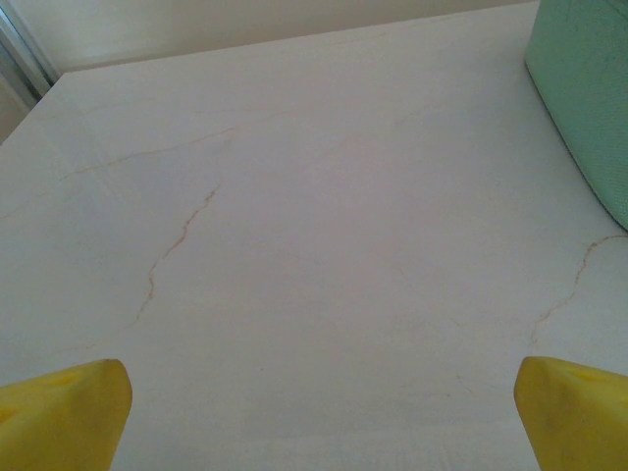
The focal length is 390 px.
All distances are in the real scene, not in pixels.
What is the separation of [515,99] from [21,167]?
376 mm

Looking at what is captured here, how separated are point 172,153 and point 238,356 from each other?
17.5cm

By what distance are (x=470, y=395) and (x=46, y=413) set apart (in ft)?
0.443

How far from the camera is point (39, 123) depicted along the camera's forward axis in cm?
34.6

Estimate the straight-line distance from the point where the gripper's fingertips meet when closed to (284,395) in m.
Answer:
0.070

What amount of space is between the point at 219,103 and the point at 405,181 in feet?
0.593

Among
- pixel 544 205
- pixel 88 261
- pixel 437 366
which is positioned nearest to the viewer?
pixel 437 366

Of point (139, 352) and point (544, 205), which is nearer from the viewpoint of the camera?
point (139, 352)

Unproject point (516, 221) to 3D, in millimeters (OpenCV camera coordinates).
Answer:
(104, -7, 197)

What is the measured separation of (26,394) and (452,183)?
0.685 feet

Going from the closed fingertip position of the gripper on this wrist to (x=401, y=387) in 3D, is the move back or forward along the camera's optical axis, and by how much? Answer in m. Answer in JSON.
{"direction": "forward", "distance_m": 0.058}

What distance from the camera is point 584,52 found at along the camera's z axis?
0.665ft

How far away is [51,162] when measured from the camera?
300mm

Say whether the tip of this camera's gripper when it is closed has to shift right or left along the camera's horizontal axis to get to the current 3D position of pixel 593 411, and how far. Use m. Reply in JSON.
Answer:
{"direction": "right", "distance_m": 0.048}

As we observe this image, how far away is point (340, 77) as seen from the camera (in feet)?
1.054

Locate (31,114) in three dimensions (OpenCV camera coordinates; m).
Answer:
(-0.267, -0.114, 0.360)

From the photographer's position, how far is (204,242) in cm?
21.8

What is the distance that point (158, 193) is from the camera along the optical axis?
254 millimetres

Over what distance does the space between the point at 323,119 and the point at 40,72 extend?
0.350 metres

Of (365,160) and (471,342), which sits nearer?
(471,342)

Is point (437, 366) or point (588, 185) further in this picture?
point (588, 185)

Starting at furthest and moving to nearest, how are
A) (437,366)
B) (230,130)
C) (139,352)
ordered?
(230,130) > (139,352) > (437,366)

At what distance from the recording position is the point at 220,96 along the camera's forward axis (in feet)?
1.080

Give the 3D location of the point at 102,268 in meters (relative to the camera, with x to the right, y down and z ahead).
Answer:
(-0.120, 0.019, 0.217)

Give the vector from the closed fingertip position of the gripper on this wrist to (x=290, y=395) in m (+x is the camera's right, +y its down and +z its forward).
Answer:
(-0.011, 0.030, 0.061)

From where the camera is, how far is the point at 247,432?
14.8 centimetres

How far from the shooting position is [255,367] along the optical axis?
0.541ft
